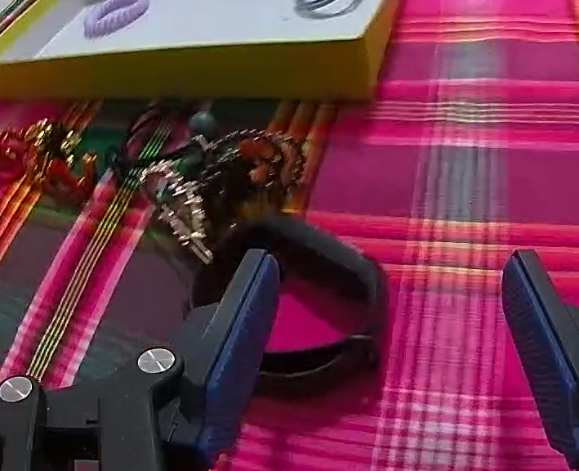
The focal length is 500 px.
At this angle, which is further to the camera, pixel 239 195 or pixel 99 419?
pixel 239 195

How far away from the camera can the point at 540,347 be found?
0.285 feet

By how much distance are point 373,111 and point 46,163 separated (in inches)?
6.56

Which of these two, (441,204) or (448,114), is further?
(448,114)

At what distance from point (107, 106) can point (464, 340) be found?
0.23 meters

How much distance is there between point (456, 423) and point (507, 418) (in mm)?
14

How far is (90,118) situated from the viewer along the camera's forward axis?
266 millimetres

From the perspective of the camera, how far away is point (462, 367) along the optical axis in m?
0.14

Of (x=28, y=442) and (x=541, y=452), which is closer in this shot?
(x=28, y=442)

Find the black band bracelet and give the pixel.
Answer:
(309, 298)

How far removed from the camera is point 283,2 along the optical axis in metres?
0.29

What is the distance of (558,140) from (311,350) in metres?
0.13

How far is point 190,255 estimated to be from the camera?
191 millimetres

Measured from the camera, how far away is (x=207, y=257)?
0.17 meters

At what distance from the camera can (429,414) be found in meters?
0.13

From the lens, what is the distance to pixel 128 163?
0.23 meters

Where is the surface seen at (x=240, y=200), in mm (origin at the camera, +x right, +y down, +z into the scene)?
(-18, -12, 185)

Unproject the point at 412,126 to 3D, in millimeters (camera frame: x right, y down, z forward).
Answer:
(51, -45, 202)
